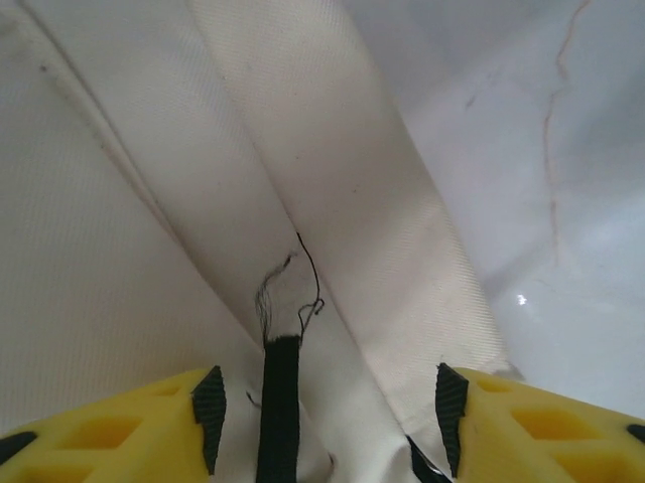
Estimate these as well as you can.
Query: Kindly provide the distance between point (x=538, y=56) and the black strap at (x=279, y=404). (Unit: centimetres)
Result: 16.5 cm
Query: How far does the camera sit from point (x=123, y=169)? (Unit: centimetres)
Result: 10.2 cm
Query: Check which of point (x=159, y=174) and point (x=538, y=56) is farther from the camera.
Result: Point (x=538, y=56)
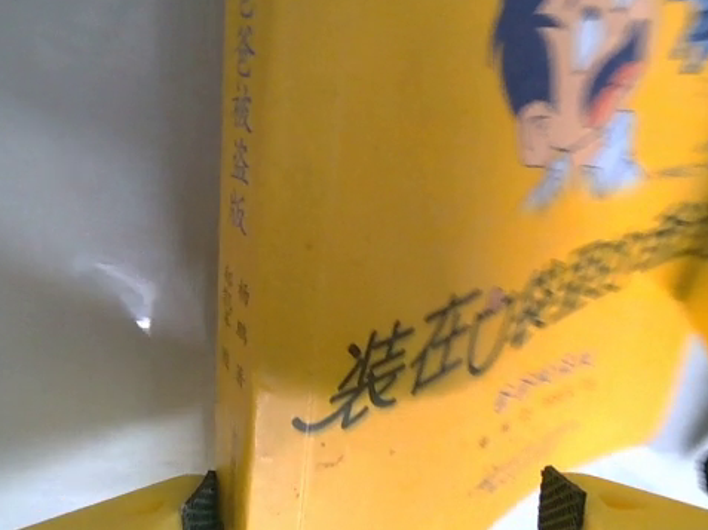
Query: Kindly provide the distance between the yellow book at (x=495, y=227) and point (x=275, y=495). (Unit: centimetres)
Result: 5.2 cm
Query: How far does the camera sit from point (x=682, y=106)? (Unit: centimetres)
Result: 11.8 cm
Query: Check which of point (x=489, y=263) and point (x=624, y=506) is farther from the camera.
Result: Point (x=489, y=263)
